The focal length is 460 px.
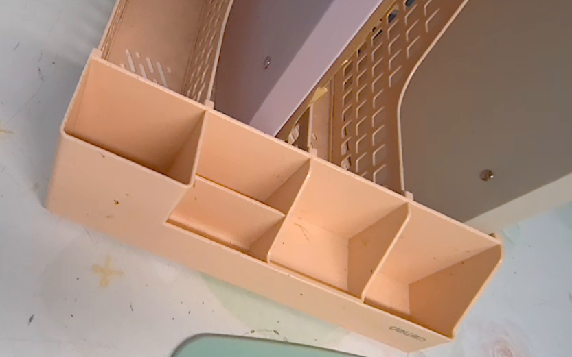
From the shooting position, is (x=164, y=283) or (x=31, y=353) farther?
(x=164, y=283)

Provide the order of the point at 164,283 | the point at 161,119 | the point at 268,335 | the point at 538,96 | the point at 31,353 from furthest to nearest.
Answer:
the point at 538,96, the point at 268,335, the point at 164,283, the point at 161,119, the point at 31,353

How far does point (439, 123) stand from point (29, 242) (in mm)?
346

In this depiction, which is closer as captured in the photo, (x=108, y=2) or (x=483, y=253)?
(x=483, y=253)

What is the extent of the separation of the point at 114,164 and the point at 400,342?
0.272 meters

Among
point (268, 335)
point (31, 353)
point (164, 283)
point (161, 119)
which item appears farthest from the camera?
point (268, 335)

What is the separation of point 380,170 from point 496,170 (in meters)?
0.076

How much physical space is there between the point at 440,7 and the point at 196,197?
253 mm

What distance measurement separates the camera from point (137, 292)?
0.319m

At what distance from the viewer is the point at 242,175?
0.346 m

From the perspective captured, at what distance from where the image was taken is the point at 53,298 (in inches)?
11.13

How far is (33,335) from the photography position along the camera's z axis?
0.869ft

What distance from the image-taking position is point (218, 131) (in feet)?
1.031

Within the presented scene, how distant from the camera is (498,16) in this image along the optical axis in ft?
1.449

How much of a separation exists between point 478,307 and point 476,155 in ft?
0.544

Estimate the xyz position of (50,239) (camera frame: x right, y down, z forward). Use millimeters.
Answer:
(-169, 41, 300)

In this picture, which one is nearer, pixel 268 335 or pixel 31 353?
pixel 31 353

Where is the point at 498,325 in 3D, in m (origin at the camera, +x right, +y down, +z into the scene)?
(0.190, 0.134, 0.508)

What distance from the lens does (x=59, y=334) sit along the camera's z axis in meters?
0.274

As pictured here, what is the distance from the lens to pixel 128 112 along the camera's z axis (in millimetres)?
305

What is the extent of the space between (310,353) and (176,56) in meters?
0.284

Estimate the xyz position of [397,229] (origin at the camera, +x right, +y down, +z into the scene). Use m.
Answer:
(0.073, 0.036, 0.364)

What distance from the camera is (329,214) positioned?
0.382 metres
